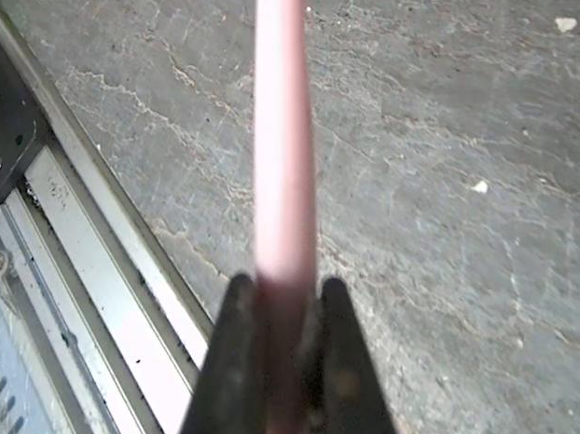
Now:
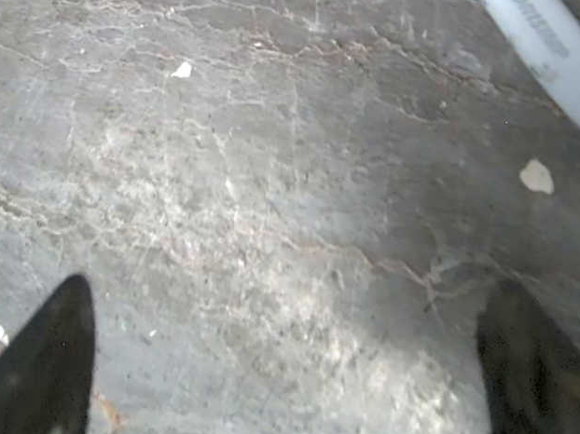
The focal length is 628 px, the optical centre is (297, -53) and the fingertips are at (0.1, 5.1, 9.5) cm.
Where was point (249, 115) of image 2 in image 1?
[533, 232]
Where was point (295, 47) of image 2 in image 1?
[573, 189]
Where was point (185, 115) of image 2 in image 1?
[480, 220]
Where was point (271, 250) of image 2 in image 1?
[546, 339]
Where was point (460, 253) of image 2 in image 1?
out of view
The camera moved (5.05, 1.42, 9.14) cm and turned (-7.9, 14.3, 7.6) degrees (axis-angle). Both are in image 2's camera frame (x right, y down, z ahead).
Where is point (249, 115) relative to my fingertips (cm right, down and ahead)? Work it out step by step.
Same point in image 1: (533, 232)
Lens distortion: small
Without the rotation = (533, 232) rotated by (7.9, -14.3, -7.6) degrees = (386, 99)
Shift in x = 386 - 249 = 137 px
Pixels from centre = 386 - 297 = 89 px
Depth = (focal length * move right - pixels from centre * move ahead) / shift = (628 * 5.05 - 89 * 9.14) / 137 = (3171.4 - 813.46) / 137 = 2357.94 / 137 = 17.2 cm
Right of the camera ≈ -1.3 cm
Down from the camera ≈ 4.3 cm
Offset = (right, down, depth) - fingertips = (-1.3, 4.3, 17.2) - (0.1, 5.1, 9.5) = (-1.4, -0.8, 7.7) cm
Between the fingers? no
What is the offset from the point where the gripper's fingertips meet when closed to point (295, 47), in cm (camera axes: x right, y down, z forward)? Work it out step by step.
Same point in image 1: (573, 189)
Lens distortion: small
Without the rotation = (573, 189) rotated by (7.9, -14.3, -7.6) degrees = (415, 56)
Shift in x = 415 - 295 = 120 px
Pixels from centre = 415 - 297 = 118 px
Depth = (focal length * move right - pixels from centre * move ahead) / shift = (628 * 5.05 - 118 * 9.14) / 120 = (3171.4 - 1078.52) / 120 = 2092.88 / 120 = 17.4 cm
Right of the camera ≈ -0.1 cm
Down from the camera ≈ 2.6 cm
Offset = (right, down, depth) - fingertips = (-0.1, 2.6, 17.4) - (0.1, 5.1, 9.5) = (-0.2, -2.5, 7.9) cm
Between the fingers? no
